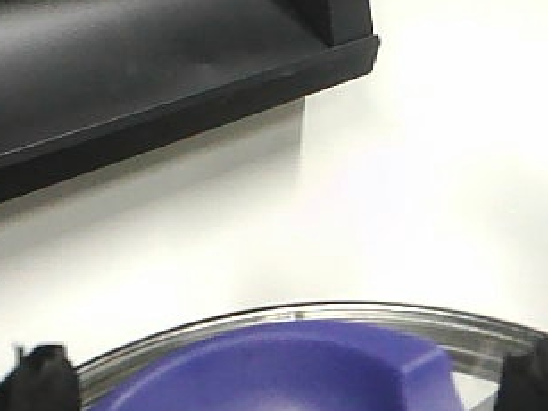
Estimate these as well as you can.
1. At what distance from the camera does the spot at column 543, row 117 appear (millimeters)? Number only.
724
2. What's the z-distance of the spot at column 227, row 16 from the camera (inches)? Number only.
19.2
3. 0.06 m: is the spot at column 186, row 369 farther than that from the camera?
Yes.
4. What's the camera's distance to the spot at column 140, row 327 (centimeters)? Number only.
52.2
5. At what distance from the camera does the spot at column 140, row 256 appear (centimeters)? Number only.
51.6
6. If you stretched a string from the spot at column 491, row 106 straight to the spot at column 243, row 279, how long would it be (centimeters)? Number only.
25.6
